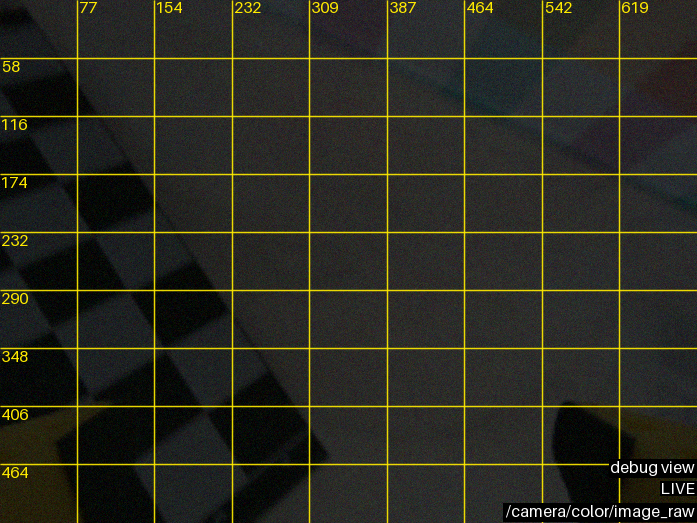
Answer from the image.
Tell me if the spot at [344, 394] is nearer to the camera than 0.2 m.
no
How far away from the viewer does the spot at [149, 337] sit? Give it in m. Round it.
0.23 m
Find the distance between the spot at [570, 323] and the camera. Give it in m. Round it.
0.39 m
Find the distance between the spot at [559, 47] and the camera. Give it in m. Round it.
0.42 m
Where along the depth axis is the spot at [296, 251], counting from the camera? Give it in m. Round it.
0.33 m
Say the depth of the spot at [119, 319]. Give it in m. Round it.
0.23 m
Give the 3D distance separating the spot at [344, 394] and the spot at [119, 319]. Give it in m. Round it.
0.15 m
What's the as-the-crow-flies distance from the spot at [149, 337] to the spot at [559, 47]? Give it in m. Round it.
0.45 m
